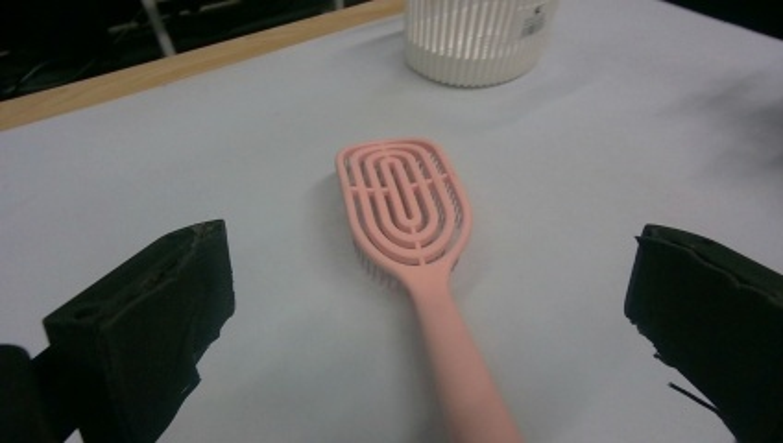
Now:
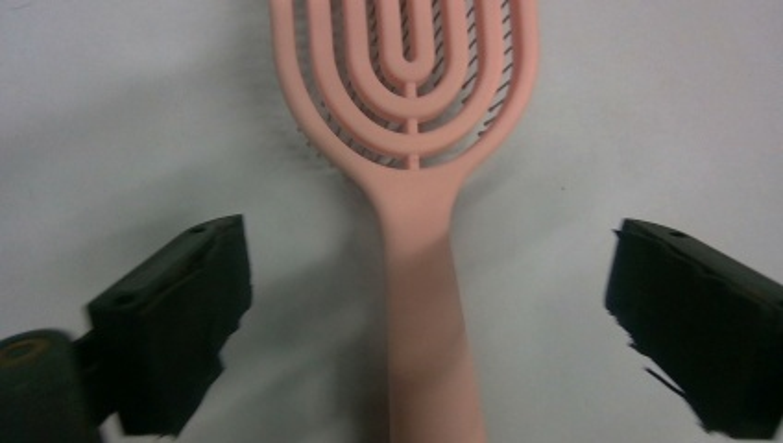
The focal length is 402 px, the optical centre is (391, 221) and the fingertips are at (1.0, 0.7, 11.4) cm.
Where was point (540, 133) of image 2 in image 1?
[496, 253]
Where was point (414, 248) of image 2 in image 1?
[432, 301]
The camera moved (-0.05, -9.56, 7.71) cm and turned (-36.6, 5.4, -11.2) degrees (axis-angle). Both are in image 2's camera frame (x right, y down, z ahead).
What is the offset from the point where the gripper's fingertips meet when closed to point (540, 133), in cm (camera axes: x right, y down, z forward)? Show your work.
Match in image 1: (496, 253)
Lens distortion: small
With the camera's turn undone = (496, 253) rotated by (36.6, -5.4, 11.2) degrees = (487, -5)
Disparity in y = -5 - 133 = -138 px
Pixels from centre = -5 - 221 = -226 px
Depth = (focal length × move down - pixels from centre × move ahead) / disparity = (402 × (-9.56) - (-226) × 7.71) / (-138) = (-3843.12 - (-1742.46)) / (-138) = -2100.66 / (-138) = 15.2 cm
Right of the camera = (x - centre x) × depth / focal length = (540 - 391) × 15.2 / 402 = 5.6 cm
Down from the camera = (y - centre y) × depth / focal length = (133 - 221) × 15.2 / 402 = -3.3 cm
Offset = (right, down, depth) - fingertips = (5.6, -3.3, 15.2) - (1.0, 0.7, 11.4) = (4.6, -4.0, 3.8) cm
Is that point where the fingertips would close? no
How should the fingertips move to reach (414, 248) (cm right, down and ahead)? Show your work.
Match in image 1: (432, 301)
Lens distortion: small
With the camera's turn undone = (432, 301) rotated by (36.6, -5.4, 11.2) degrees = (404, 36)
Disparity in y = 36 - 248 = -212 px
Pixels from centre = 36 - 221 = -185 px
Depth = (focal length × move down - pixels from centre × move ahead) / disparity = (402 × (-9.56) - (-185) × 7.71) / (-212) = (-3843.12 - (-1426.35)) / (-212) = -2416.77 / (-212) = 11.4 cm
Right of the camera = (x - centre x) × depth / focal length = (414 - 391) × 11.4 / 402 = 0.7 cm
Down from the camera = (y - centre y) × depth / focal length = (248 - 221) × 11.4 / 402 = 0.8 cm
Offset = (right, down, depth) - fingertips = (0.7, 0.8, 11.4) - (1.0, 0.7, 11.4) = (-0.3, 0.1, 0.0) cm
Is that point where the fingertips would close? yes
